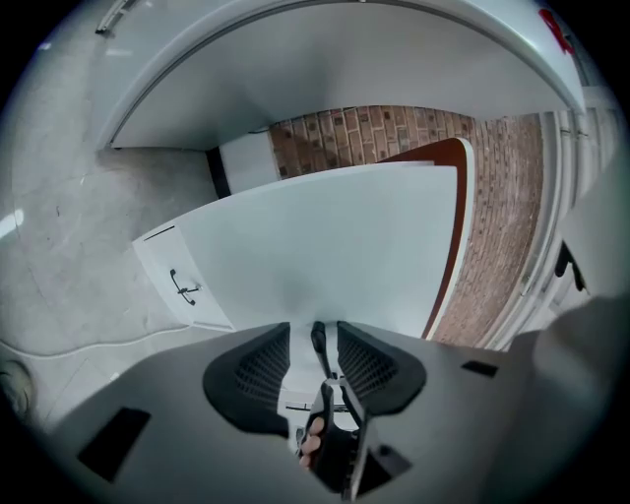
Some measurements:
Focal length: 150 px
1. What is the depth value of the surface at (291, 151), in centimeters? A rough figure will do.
61 centimeters.
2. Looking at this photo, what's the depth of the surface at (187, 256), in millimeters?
261 millimeters.
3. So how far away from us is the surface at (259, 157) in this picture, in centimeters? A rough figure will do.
60 centimeters.
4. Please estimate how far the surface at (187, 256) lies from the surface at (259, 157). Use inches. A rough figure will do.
22 inches.
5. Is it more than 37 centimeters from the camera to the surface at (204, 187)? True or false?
True.
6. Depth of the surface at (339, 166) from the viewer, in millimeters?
628 millimeters.
